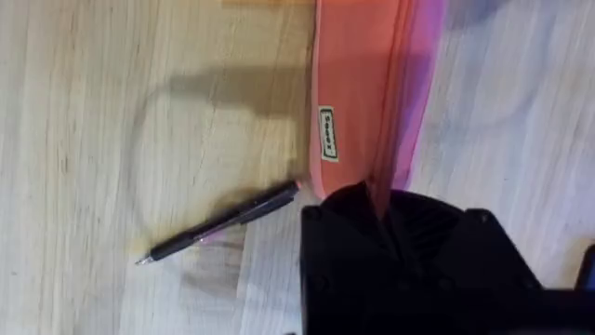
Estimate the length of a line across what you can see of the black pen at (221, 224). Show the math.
Physical size ≈ 14.7 cm
Endpoints: (138, 265), (300, 186)
Size in pixels = sqrt((300 - 138)^2 + (265 - 186)^2) = 180 px
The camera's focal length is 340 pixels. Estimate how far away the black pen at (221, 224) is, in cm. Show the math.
Distance from the camera = focal length * physical size / size in pixels = 340 * 14.7 / 180 = 27.8 cm
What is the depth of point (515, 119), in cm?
27.2
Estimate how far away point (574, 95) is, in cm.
27.2
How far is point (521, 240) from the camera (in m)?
0.29
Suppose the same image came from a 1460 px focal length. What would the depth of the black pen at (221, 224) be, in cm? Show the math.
Distance from the camera = focal length * physical size / size in pixels = 1460 * 14.7 / 180 = 119.2 cm
